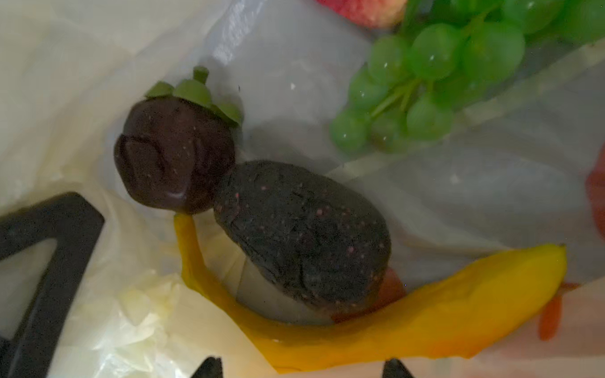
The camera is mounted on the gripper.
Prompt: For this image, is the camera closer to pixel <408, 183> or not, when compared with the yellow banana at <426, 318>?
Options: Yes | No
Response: No

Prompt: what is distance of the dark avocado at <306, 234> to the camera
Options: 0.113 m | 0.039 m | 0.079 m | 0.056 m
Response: 0.113 m

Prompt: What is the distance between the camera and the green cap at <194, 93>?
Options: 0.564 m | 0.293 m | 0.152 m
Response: 0.152 m

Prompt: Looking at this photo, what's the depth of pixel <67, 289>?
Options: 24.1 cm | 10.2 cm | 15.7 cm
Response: 10.2 cm

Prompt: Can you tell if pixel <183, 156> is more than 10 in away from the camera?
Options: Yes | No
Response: No

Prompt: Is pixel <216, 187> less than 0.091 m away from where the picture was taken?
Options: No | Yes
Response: No

